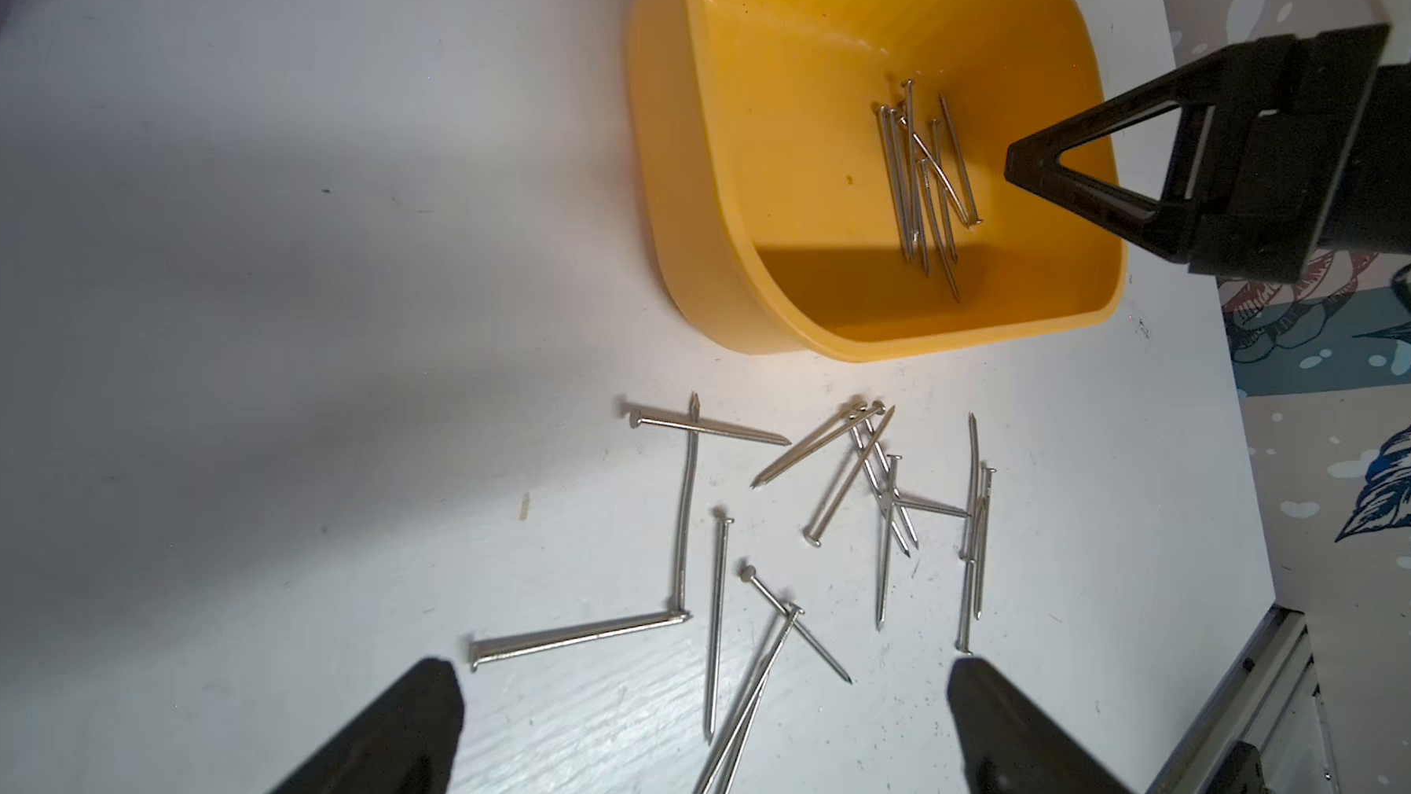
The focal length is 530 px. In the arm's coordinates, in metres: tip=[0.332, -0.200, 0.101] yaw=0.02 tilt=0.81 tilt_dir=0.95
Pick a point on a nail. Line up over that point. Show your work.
Nail: at (500, 648)
Going straight down, the gripper lands at: (562, 588)
Offset right in the picture: about -0.018 m
Offset up in the picture: about -0.014 m
Picture right, in the arm's axes = (cos(yaw), sin(yaw)) = (cos(0.02), sin(0.02)) = (1.000, 0.020)
Picture up, in the arm's axes = (-sin(yaw), cos(yaw)) = (-0.020, 1.000)
Move = offset right * picture right + offset up * picture up = -0.018 * (1.000, 0.020) + (-0.014) * (-0.020, 1.000) = (-0.018, -0.014) m
New position = tip + move = (0.332, -0.200) + (-0.018, -0.014) = (0.314, -0.214) m
Length of the move = sqrt((-0.018)^2 + (-0.014)^2) = 0.023 m
Lined up to begin with (within 0.02 m)? 0.023 >= 0.02, so no
